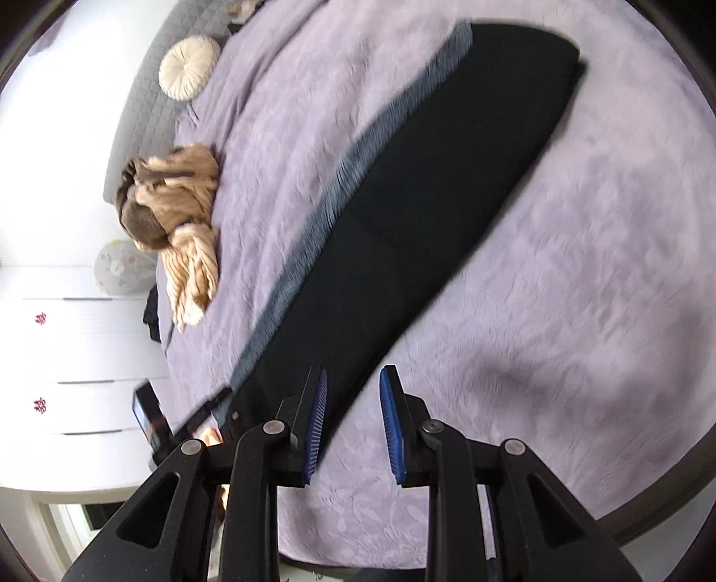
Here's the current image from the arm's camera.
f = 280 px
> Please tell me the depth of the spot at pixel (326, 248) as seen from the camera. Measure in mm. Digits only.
293
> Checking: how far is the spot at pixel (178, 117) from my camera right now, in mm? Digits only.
1121
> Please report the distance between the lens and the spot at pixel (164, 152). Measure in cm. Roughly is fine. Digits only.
126
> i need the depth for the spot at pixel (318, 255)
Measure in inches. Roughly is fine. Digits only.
12
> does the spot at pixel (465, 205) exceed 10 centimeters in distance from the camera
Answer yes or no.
yes
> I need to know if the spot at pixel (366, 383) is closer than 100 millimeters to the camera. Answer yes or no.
no
